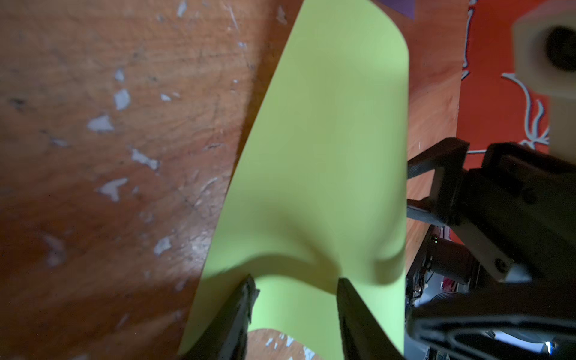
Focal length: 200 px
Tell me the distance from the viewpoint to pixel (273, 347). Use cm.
Approximately 11.3 cm.

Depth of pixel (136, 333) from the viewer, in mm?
Around 65 mm.

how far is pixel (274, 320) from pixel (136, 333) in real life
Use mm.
~62 mm

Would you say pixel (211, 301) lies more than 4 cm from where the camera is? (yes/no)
Yes.

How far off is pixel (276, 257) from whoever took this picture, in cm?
10.0 cm or so.

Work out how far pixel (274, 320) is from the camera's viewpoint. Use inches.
Maybe 4.1 in.

